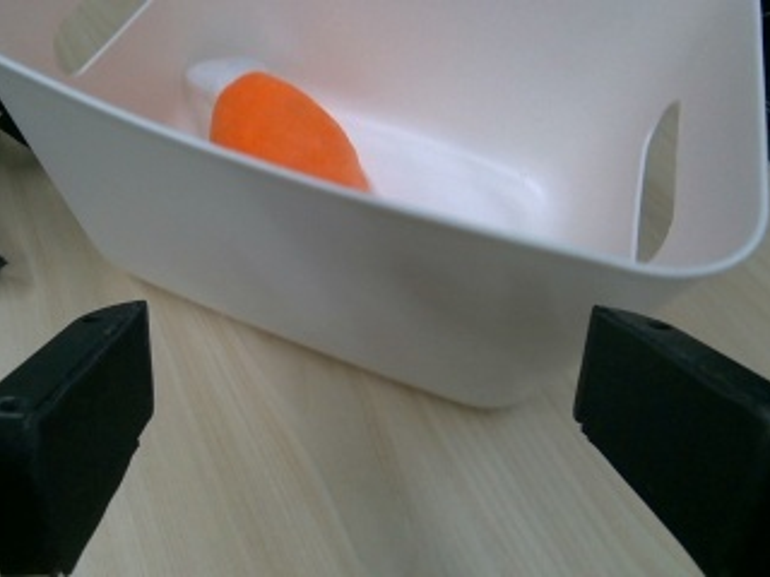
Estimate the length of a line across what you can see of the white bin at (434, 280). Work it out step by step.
True size ≈ 24.0 cm
Opposite edges: (68, 203), (766, 203)
Size in the image = 766 − 68 = 698 px
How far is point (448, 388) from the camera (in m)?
0.24
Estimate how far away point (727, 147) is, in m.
0.17
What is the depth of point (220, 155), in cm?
14.3
